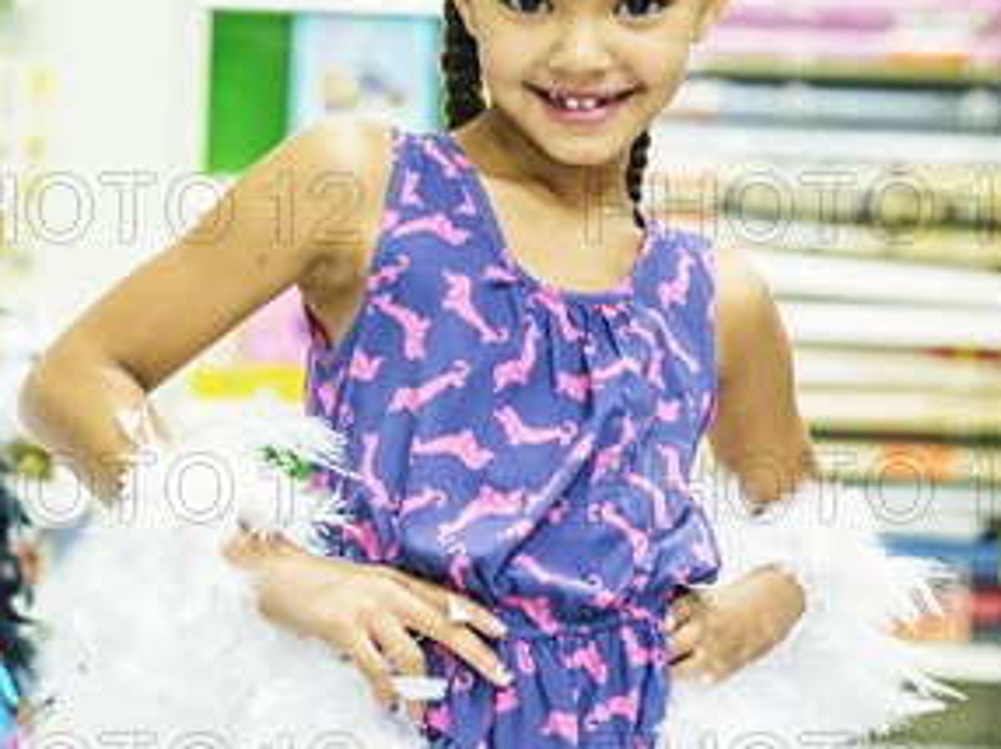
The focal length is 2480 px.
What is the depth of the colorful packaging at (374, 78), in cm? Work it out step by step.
Edge pixels: (290, 74), (438, 74)
Actual size ≈ 31.9 cm
Size in pixels = 438 − 290 = 148 px
Distance = focal length × actual size / size in pixels = 2480 × 31.9 / 148 = 534.5 cm
